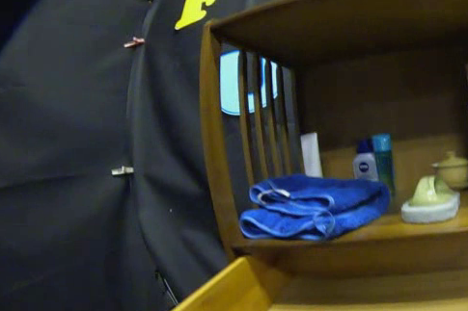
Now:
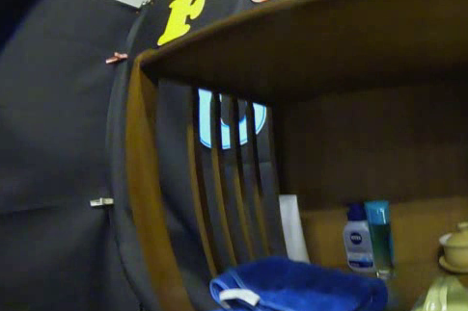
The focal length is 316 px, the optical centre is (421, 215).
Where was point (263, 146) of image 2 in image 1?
[289, 100]
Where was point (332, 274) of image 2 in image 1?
[346, 181]
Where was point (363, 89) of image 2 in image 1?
[368, 53]
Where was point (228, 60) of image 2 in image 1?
[274, 26]
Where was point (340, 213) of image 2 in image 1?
[350, 150]
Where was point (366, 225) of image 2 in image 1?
[372, 155]
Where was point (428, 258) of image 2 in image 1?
hidden
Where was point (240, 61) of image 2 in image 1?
[282, 27]
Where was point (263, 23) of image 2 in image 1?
[307, 1]
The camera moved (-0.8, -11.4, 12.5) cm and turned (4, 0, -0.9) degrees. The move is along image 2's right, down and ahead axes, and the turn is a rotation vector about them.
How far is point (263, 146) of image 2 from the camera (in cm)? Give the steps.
In image 1: (289, 100)
Lens distortion: too large to triangulate
Depth by eye ≈ 50.3 cm
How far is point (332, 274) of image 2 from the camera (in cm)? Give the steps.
In image 1: (346, 181)
Lens distortion: too large to triangulate
Depth by eye ≈ 36.7 cm
